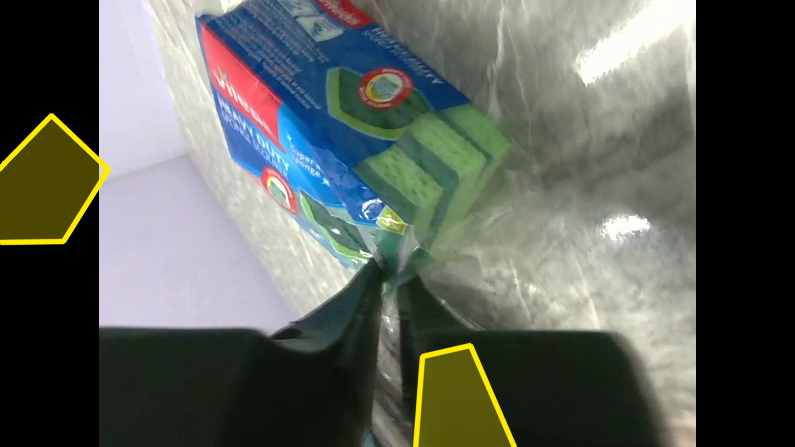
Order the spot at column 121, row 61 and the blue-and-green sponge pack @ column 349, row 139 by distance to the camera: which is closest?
The blue-and-green sponge pack @ column 349, row 139 is closest.
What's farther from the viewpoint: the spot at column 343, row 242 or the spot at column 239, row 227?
That would be the spot at column 239, row 227.
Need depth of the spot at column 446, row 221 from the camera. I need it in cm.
Approximately 12 cm.
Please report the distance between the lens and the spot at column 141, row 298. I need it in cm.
The camera is 65 cm from the spot at column 141, row 298.
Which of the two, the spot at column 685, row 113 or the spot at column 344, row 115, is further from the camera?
Probably the spot at column 344, row 115.
